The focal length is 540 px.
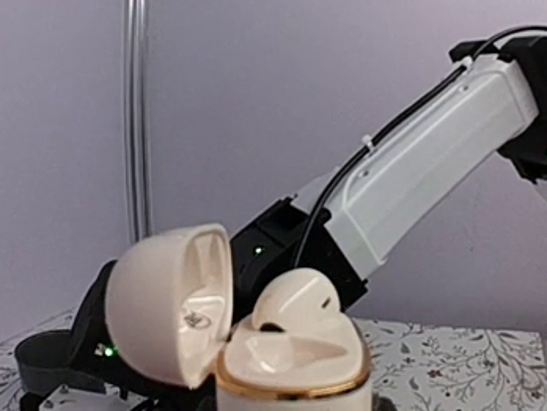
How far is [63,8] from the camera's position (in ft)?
2.432

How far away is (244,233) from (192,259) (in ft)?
0.880

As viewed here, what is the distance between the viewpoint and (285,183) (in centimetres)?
85.8

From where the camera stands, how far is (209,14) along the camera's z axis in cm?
84.9

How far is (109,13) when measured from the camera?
2.764 ft

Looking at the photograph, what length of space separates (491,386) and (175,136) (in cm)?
64.1

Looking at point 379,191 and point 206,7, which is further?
point 206,7

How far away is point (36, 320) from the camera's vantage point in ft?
2.469

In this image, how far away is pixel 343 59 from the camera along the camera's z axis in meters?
0.783

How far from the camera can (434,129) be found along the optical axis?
1.063ft

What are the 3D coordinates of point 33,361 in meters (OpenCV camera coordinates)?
(-0.250, 0.167, 0.512)

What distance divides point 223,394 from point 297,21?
0.792m

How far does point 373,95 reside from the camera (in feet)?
2.547

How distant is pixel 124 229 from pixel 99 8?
15.31 inches

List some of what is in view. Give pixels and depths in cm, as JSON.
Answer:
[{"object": "charging case", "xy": [286, 400], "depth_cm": 6.3}]

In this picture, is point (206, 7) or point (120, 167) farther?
point (120, 167)

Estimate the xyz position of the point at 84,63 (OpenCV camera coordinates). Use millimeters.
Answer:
(-307, -222, 806)

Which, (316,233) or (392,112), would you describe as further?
(392,112)
